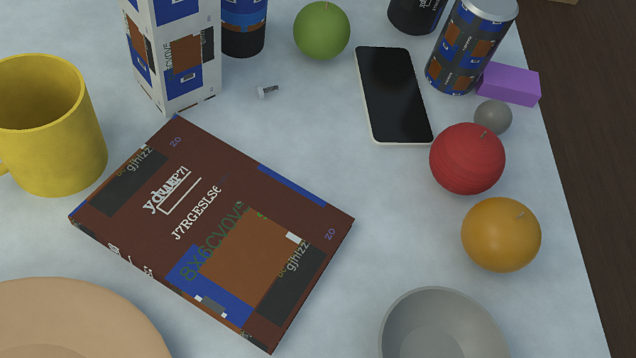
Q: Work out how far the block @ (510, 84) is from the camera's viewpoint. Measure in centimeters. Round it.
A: 60 cm.
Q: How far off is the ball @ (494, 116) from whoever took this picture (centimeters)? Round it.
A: 55 cm.
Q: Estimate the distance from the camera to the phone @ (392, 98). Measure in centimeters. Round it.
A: 58 cm.
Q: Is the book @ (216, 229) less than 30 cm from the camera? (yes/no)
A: No.
